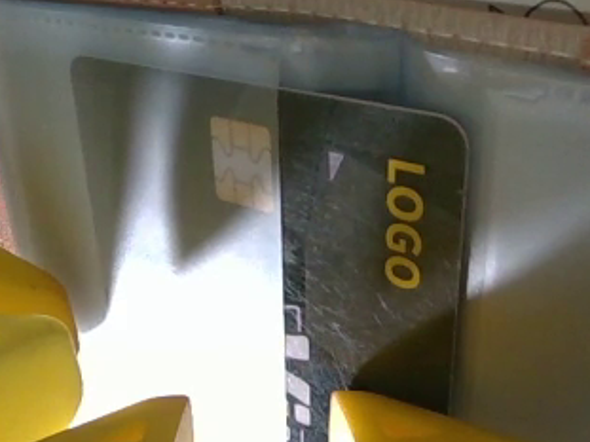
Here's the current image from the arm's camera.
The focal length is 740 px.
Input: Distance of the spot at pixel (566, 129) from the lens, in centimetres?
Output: Approximately 6.9cm
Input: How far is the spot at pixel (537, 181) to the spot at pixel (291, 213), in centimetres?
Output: Approximately 2.8cm
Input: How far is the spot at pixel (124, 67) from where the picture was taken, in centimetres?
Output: Approximately 9.3cm
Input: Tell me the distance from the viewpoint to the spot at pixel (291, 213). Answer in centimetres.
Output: Approximately 8.7cm
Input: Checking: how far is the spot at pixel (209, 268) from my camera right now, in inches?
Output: Approximately 4.0in
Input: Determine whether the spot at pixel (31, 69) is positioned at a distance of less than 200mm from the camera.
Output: Yes
